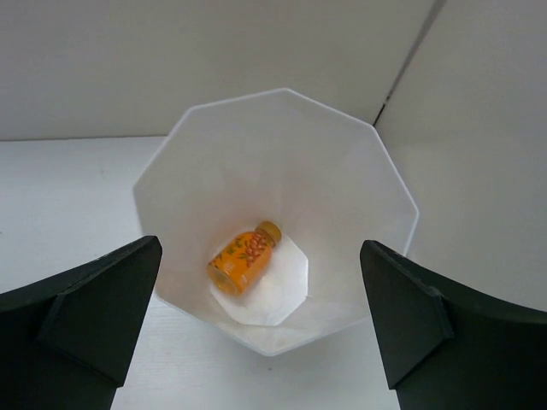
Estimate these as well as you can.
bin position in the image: 282,93
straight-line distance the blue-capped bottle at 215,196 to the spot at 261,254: not in view
